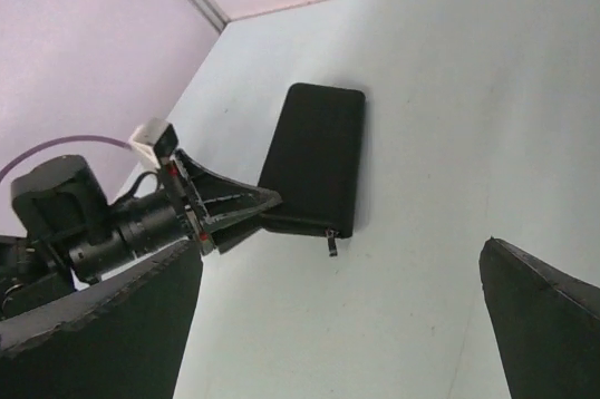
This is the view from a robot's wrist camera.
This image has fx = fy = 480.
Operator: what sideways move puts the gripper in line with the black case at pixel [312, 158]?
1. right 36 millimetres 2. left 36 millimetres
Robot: 2
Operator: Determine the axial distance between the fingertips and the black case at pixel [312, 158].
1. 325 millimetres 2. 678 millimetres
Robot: 1
